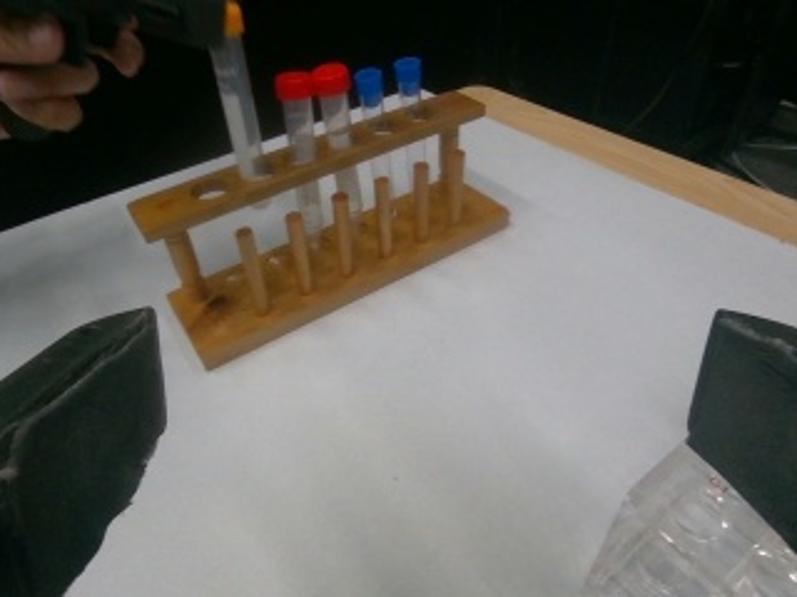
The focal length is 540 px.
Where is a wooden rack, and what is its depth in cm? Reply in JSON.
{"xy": [240, 304], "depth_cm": 34.2}
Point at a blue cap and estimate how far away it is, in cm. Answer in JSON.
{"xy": [409, 65], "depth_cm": 34.0}
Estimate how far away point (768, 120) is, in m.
1.729
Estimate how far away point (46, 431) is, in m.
0.061
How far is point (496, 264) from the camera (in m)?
0.375
